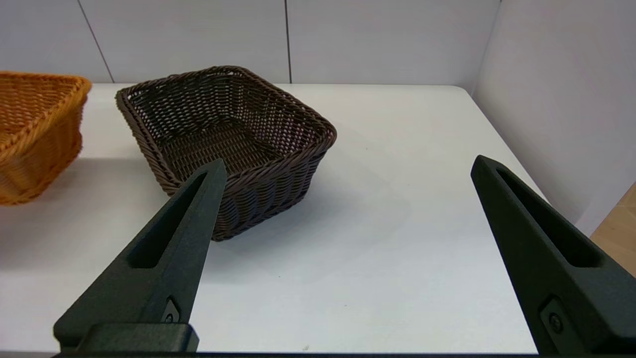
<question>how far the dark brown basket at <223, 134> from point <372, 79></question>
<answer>approximately 36.1 centimetres</answer>
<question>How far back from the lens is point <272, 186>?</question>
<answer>approximately 34.4 centimetres</answer>
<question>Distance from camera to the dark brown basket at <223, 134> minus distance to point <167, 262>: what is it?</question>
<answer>approximately 45.3 centimetres</answer>
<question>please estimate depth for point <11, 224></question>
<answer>approximately 39.9 centimetres</answer>
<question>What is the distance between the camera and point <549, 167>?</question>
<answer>approximately 48.0 centimetres</answer>
